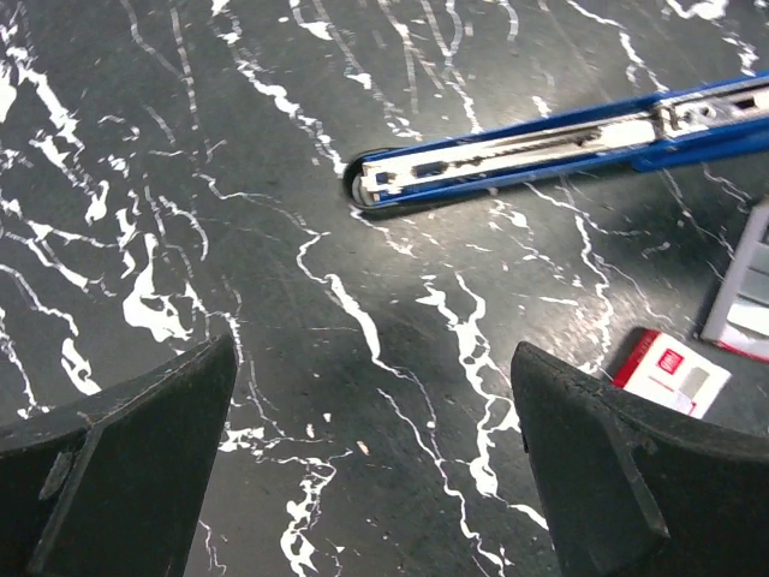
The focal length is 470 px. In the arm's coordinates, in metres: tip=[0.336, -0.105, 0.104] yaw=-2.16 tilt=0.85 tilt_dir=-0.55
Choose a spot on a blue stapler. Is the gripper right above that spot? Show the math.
Blue stapler: at (716, 120)
Going straight down, the gripper lands at: (381, 324)
Gap right in the picture ~ 0.144 m
Gap up in the picture ~ 0.091 m
Picture right, in the arm's axes = (cos(yaw), sin(yaw)) = (cos(-2.16), sin(-2.16)) = (-0.556, -0.831)
Picture up, in the arm's axes = (-sin(yaw), cos(yaw)) = (0.831, -0.556)
Move = gap right * picture right + gap up * picture up = 0.144 * (-0.556, -0.831) + 0.091 * (0.831, -0.556) = (-0.004, -0.170) m
Target = tip + move = (0.336, -0.105) + (-0.004, -0.170) = (0.332, -0.275) m
Length of the move = sqrt((-0.004)**2 + (-0.170)**2) = 0.170 m
Lined up (within 0.02 m)? 0.170 >= 0.02, so no
